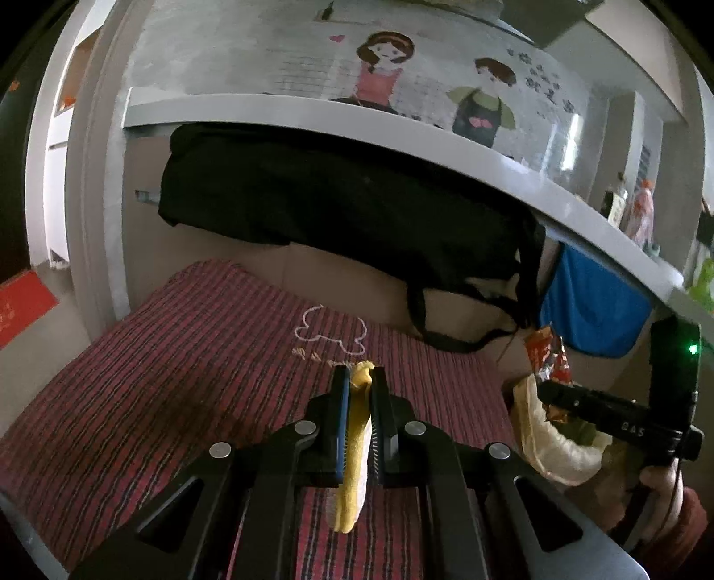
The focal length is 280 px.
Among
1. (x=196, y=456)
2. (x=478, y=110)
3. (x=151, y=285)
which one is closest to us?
(x=196, y=456)

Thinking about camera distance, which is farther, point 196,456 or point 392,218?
point 392,218

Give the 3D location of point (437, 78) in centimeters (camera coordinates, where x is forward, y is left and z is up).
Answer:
(69.4, -27.9, 78.1)

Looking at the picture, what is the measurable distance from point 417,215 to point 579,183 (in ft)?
3.062

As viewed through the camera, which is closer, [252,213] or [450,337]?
[252,213]

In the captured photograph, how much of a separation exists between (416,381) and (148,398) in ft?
1.138

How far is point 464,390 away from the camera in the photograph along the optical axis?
382 millimetres

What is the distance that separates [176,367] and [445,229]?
1.329 ft

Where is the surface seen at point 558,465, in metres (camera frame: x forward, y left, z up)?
(0.285, -0.315, -0.255)

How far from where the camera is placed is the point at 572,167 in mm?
721

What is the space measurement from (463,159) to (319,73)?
0.812 metres

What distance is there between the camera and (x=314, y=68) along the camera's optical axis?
731mm

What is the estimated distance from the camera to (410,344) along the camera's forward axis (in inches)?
17.71

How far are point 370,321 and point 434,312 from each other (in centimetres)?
11.4

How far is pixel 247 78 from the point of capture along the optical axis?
2.286 feet

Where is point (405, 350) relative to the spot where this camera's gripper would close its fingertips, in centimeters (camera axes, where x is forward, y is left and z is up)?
(30.3, -7.8, -4.4)

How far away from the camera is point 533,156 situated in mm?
749

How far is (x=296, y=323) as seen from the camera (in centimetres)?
41.9

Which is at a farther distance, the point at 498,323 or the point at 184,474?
the point at 498,323

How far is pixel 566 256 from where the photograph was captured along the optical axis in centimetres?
36.5

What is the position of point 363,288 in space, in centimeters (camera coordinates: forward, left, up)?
(46.6, -1.0, 2.2)

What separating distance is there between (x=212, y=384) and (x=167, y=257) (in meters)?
0.406

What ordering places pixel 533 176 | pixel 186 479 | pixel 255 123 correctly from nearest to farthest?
pixel 186 479, pixel 533 176, pixel 255 123

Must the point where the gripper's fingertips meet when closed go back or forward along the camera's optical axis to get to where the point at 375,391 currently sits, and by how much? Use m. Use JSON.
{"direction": "back", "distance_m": 0.030}

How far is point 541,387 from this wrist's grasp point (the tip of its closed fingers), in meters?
0.169

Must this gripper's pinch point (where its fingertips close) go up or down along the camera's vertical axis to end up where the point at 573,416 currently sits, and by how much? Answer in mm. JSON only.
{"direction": "down", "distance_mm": 59}

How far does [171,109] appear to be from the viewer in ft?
1.112
